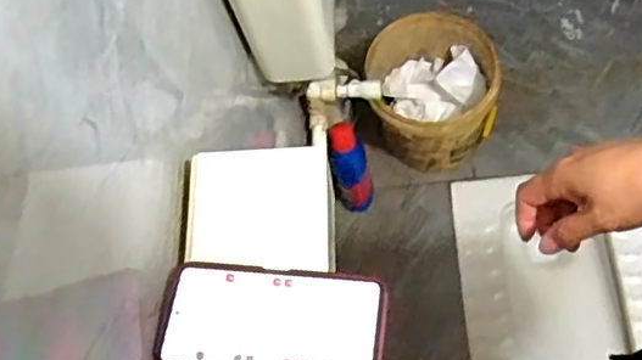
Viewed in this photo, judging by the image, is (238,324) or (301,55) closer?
(238,324)

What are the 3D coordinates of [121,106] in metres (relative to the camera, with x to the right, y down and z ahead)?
(-0.135, -0.054, 0.508)

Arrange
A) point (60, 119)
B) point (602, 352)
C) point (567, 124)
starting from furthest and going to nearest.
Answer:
point (567, 124)
point (602, 352)
point (60, 119)

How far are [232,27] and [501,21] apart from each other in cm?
98.8

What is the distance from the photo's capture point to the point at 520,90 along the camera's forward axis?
1490 millimetres

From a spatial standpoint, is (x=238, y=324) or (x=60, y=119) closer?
(x=60, y=119)

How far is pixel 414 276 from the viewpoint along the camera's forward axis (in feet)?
4.485

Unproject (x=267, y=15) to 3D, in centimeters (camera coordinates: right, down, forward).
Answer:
(-5.8, -19.2, 79.6)

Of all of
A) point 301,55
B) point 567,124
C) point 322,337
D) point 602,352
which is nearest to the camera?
point 322,337

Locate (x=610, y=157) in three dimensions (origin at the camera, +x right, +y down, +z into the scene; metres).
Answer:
(0.205, -0.015, 0.464)

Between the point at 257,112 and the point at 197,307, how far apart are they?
0.657 m

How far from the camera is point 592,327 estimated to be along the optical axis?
1309mm

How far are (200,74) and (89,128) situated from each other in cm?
23.4

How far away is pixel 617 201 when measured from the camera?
0.449 metres

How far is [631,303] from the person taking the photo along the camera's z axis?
1.307 m

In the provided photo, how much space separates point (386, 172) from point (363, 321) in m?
0.903

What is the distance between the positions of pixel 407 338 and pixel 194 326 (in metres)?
0.851

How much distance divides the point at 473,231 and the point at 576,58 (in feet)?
1.719

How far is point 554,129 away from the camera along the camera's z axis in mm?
1468

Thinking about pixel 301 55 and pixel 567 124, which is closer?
pixel 301 55

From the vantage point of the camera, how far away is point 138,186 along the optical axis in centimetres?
55.2

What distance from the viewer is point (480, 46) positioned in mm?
1341

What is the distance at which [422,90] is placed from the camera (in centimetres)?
143.2
